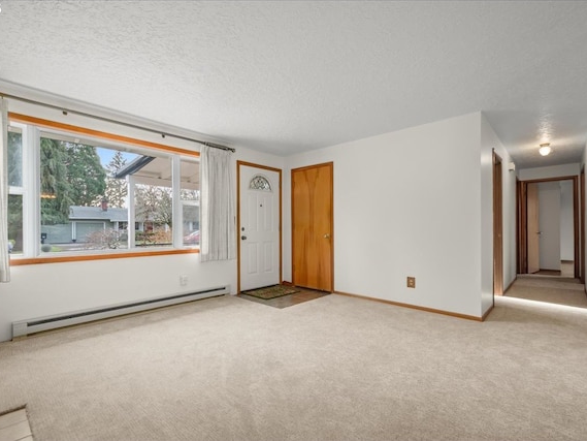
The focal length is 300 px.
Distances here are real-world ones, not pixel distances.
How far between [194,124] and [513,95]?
3539mm

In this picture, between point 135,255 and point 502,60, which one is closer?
point 502,60

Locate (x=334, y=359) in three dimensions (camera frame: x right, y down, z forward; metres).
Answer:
(0.33, 1.13, 2.43)

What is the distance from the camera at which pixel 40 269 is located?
290cm

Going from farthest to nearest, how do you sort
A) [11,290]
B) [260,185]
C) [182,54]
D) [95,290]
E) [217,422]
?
[260,185] > [95,290] > [11,290] > [182,54] > [217,422]

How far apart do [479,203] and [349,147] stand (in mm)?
1992

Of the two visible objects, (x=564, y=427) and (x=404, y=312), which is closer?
(x=564, y=427)

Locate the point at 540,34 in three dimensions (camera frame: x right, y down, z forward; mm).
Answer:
(1649, -1245, 2054)

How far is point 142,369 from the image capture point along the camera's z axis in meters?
2.23

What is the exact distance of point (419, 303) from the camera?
389 centimetres

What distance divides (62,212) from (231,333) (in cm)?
223

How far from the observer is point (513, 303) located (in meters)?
4.28

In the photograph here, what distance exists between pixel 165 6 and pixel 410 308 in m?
3.98

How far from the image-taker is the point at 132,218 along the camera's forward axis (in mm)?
3700

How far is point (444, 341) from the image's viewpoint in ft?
9.32

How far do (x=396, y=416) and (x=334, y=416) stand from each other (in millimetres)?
354

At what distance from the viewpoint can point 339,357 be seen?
8.08ft

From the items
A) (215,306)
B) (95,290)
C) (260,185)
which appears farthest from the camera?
(260,185)

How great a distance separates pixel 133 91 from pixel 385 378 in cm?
331

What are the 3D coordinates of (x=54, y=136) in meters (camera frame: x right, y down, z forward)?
(-2.55, -0.89, 3.08)

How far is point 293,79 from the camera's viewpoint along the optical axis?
8.71 ft

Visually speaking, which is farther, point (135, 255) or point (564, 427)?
point (135, 255)

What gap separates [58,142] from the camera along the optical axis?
313 cm
